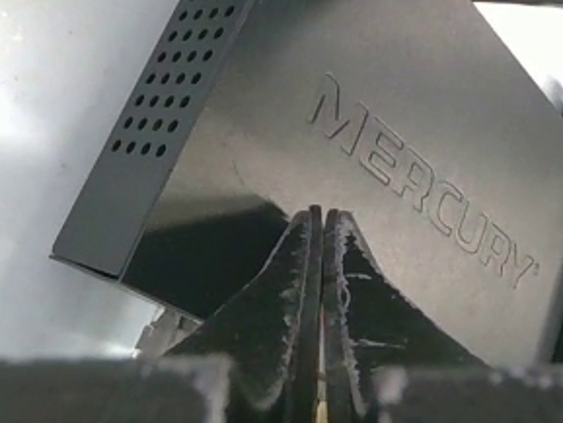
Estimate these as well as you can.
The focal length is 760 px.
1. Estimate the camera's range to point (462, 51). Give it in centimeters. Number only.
19.0
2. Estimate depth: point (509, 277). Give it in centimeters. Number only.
21.5
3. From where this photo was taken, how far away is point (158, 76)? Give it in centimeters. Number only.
14.8
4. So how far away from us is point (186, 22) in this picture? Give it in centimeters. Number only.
15.2
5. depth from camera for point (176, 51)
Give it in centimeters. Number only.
14.9
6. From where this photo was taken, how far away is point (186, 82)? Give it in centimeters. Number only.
14.1
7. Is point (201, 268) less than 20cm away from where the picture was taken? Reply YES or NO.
YES
